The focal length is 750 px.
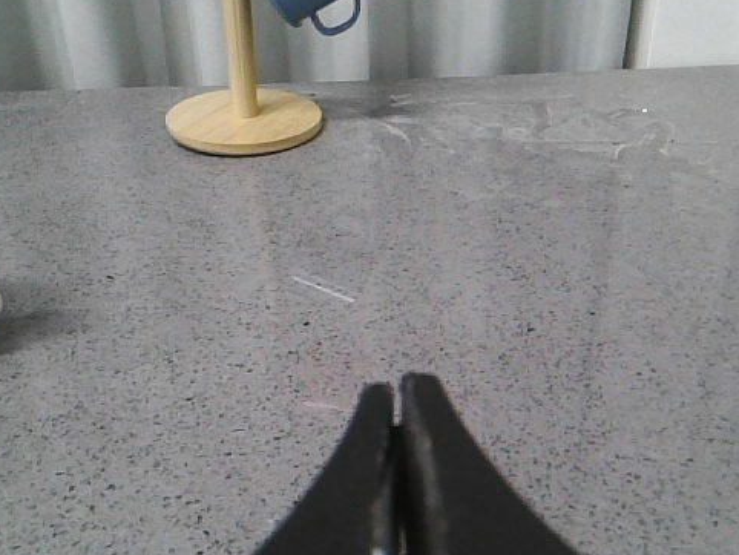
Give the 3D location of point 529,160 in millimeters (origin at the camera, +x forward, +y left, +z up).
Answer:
(553, -120, 88)

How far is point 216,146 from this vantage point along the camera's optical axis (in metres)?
0.570

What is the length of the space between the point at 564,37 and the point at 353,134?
0.287 metres

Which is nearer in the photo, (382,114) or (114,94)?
(382,114)

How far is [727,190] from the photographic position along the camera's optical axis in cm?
49.6

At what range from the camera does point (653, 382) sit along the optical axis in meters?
0.330

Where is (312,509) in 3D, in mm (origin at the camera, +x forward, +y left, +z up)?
(81, 6, -24)

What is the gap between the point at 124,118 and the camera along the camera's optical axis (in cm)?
66.3

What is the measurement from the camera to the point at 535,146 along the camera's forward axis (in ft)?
1.893

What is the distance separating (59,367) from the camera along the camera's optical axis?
36.0cm

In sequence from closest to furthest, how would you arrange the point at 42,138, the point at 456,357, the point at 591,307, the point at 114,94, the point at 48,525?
the point at 48,525, the point at 456,357, the point at 591,307, the point at 42,138, the point at 114,94

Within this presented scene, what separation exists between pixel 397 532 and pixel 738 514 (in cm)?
22.7

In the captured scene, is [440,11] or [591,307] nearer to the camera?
[591,307]

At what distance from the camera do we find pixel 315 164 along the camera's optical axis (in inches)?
22.08

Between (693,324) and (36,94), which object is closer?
(693,324)

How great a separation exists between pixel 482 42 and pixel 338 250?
15.92 inches

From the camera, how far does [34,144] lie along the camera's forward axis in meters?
0.613

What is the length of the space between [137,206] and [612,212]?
0.312 metres

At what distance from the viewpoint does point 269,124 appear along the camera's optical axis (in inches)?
23.55

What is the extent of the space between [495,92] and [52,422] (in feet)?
1.662

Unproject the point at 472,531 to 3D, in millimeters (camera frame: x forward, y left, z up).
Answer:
(75, -10, -25)

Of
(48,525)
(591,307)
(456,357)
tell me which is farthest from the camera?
(591,307)

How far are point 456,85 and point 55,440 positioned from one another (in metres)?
0.521
